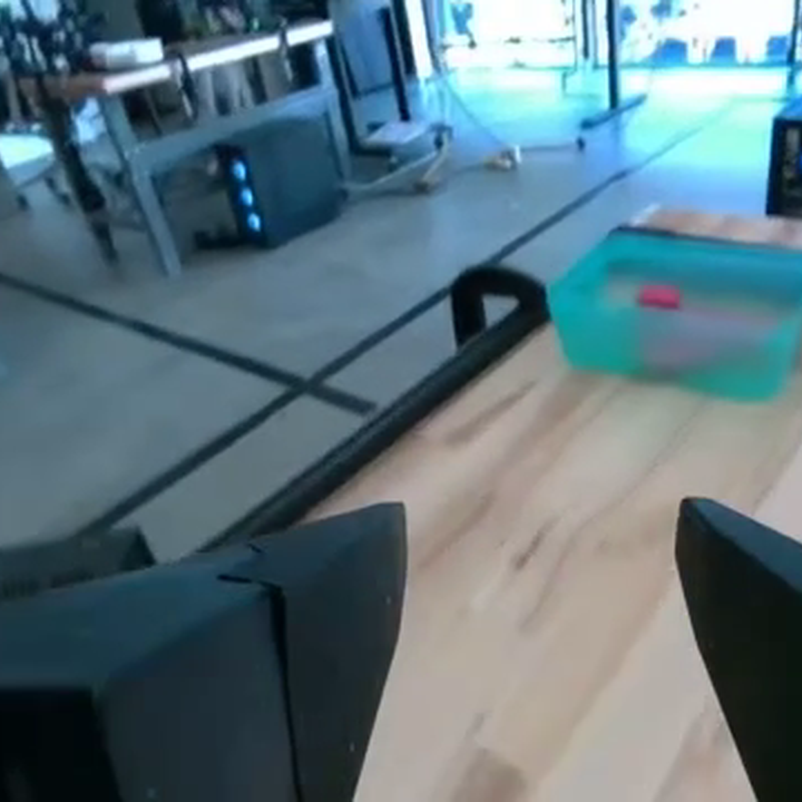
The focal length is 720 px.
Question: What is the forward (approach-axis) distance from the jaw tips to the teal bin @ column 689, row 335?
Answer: 41.4 centimetres

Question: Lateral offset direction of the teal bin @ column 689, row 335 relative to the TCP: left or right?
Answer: right

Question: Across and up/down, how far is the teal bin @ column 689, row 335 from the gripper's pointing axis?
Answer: right: 14.5 centimetres, down: 7.3 centimetres

